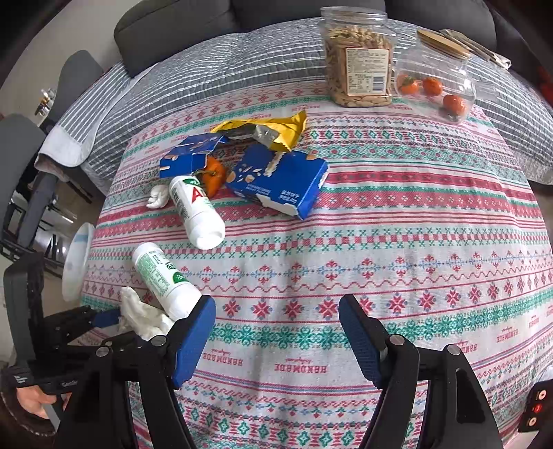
(1) Tell me the distance from the camera to the opened yellow foil wrapper.
Solution: ~207 mm.
